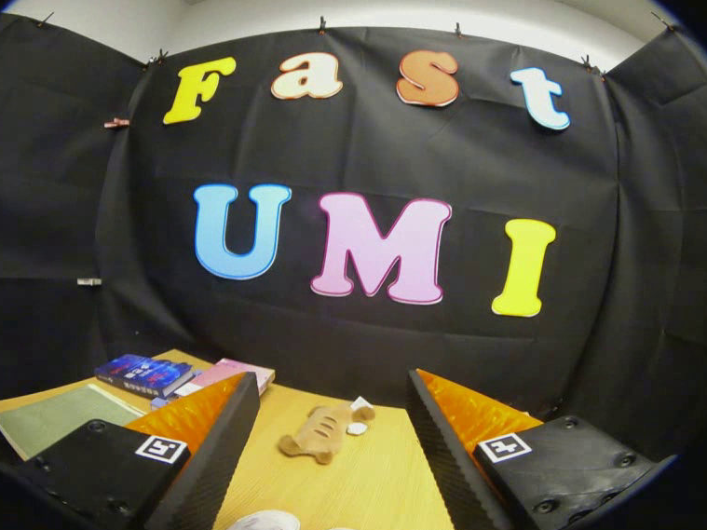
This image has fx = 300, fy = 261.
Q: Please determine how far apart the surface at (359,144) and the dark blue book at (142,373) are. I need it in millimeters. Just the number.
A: 897
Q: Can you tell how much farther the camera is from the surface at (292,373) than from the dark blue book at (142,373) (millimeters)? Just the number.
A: 258
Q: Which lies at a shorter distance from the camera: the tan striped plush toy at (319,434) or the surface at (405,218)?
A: tan striped plush toy at (319,434)
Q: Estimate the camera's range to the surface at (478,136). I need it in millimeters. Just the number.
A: 711
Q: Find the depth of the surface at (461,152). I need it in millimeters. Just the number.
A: 723
